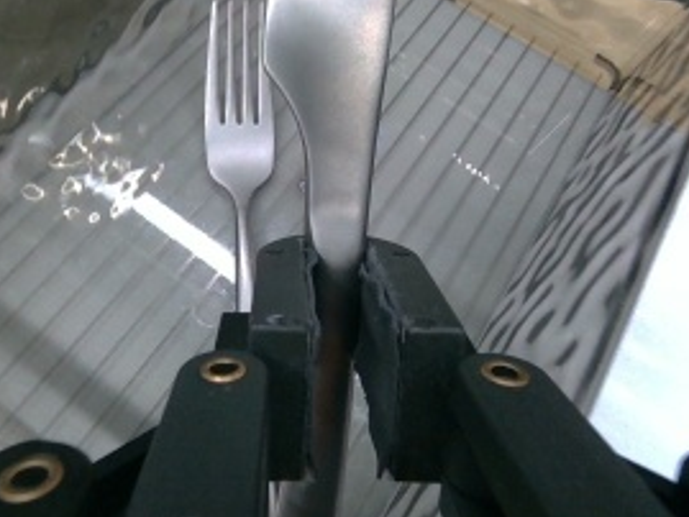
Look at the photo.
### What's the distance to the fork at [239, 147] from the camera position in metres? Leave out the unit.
0.189

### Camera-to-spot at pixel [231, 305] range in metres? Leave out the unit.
0.171

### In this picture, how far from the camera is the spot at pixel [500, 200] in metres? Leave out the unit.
0.207

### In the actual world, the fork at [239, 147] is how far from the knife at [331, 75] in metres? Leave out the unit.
0.107

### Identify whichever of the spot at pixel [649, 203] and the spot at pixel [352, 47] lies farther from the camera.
spot at pixel [649, 203]

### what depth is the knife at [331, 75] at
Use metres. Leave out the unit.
0.088

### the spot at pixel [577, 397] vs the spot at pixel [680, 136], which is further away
spot at pixel [680, 136]

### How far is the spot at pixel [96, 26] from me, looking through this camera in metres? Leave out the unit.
0.168

